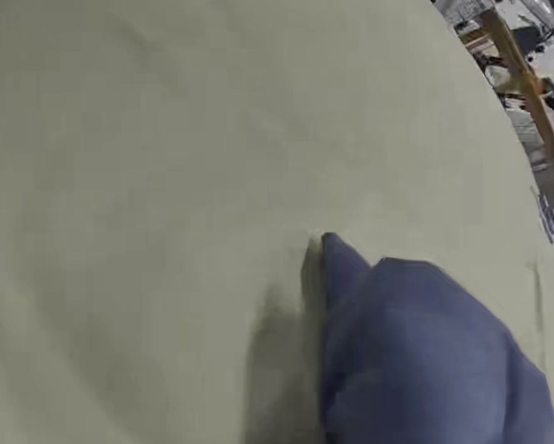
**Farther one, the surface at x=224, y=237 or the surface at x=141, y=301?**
surface at x=224, y=237

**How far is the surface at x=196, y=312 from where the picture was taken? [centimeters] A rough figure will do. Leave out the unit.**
8

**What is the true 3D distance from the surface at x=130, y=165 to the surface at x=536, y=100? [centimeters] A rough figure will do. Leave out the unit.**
190

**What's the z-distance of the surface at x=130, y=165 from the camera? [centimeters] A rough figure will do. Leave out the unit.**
9

